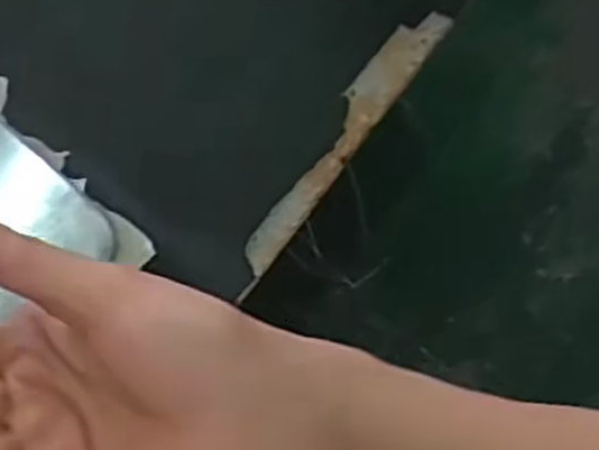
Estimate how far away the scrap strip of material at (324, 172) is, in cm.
74.1
